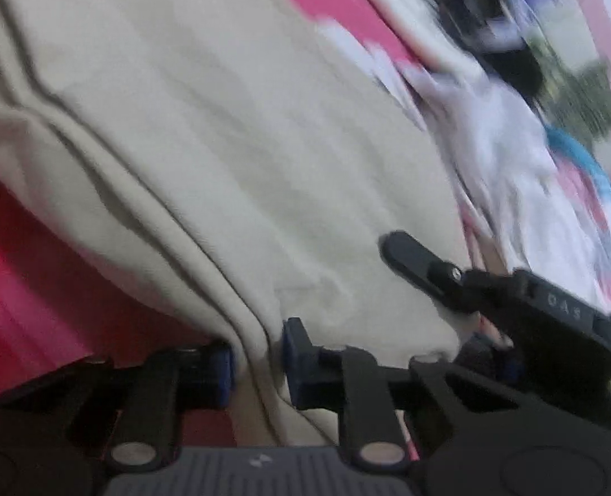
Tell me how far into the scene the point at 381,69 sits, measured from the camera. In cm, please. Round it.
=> 42cm from the camera.
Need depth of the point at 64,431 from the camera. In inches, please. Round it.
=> It's about 2in away.
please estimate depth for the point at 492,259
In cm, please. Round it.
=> I'd estimate 47cm.
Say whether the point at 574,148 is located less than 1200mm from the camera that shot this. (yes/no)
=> yes
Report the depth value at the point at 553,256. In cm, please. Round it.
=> About 48cm.
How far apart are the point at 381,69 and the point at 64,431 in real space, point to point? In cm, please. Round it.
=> Around 44cm, point to point.
